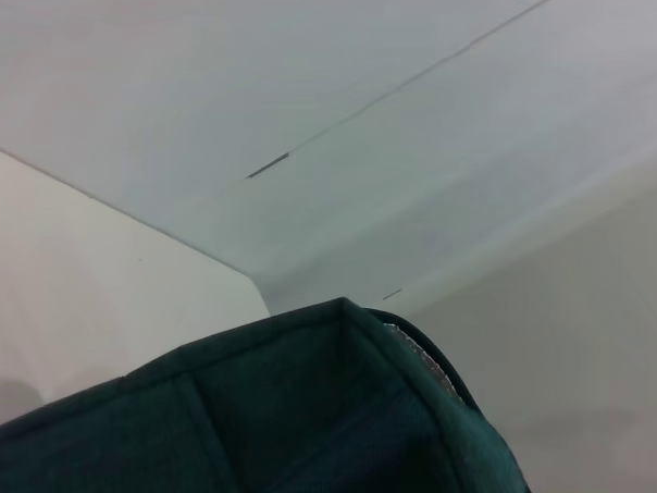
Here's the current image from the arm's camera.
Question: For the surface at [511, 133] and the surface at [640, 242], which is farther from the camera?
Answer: surface at [640, 242]

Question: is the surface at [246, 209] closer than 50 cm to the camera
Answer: no

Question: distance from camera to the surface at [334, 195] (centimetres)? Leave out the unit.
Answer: 73.3

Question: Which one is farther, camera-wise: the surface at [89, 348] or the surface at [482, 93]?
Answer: surface at [482, 93]

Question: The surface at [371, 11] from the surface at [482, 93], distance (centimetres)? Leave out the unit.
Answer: 23.1

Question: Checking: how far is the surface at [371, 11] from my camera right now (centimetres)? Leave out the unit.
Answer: 47.6

